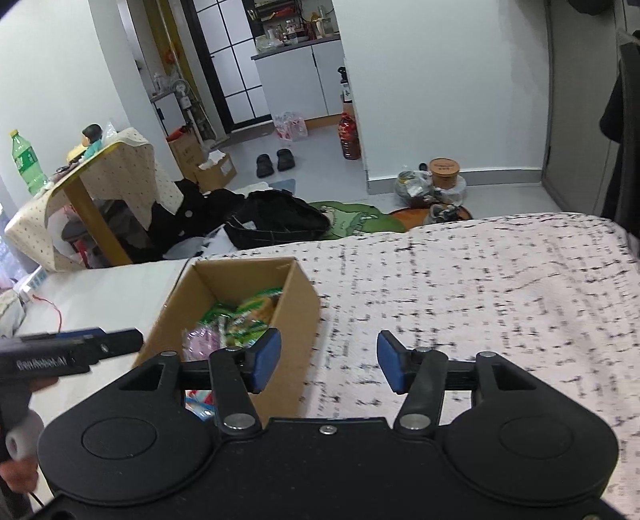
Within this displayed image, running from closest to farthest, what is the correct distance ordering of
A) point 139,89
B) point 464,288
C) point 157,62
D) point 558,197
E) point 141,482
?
point 141,482 → point 464,288 → point 558,197 → point 139,89 → point 157,62

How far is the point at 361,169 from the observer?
1620mm

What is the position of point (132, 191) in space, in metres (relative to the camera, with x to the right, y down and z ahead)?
(-0.813, -0.301, 1.021)

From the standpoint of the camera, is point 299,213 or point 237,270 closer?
point 237,270

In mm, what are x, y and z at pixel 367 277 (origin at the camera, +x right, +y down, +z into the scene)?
(53, 18, 408)

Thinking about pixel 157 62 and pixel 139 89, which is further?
pixel 157 62

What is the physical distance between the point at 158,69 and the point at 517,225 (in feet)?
10.734

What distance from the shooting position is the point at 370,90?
110.4cm

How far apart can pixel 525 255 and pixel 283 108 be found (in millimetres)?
2427

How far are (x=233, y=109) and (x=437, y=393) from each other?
3.332 metres

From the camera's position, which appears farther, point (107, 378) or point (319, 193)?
point (319, 193)

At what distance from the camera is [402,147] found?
126.9cm

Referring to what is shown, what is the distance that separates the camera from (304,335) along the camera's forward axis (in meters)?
0.308

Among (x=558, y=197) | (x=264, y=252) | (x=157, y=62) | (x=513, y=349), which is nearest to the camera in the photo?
(x=513, y=349)

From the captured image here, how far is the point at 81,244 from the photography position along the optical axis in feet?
3.639

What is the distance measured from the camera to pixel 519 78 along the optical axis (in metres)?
0.908

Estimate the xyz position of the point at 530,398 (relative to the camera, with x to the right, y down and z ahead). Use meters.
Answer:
(0.049, 0.033, 0.055)

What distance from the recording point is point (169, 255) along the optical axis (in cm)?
127.6

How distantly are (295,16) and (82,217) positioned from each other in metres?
2.433

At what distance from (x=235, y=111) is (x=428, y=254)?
3087mm

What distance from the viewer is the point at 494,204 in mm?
1187

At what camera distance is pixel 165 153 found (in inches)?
59.17

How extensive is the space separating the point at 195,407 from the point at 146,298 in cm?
32.8
